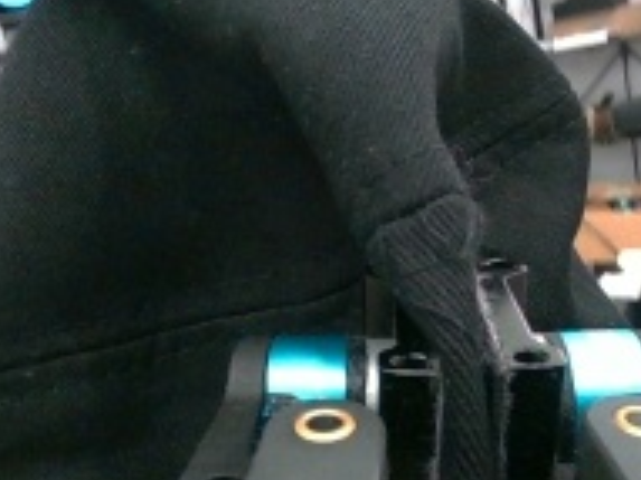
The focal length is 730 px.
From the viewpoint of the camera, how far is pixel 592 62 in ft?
10.110

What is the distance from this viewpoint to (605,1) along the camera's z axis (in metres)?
2.857

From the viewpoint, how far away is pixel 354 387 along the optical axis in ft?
0.290

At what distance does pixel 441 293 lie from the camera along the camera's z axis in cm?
8.7

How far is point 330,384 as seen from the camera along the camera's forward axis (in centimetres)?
8.9

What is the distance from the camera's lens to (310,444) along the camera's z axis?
69 millimetres

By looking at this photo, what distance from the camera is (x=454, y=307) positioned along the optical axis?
86mm

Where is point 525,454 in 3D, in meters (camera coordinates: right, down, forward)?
(0.025, 0.026, 0.085)

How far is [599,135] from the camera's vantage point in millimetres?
2859

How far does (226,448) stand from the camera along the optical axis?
0.256ft
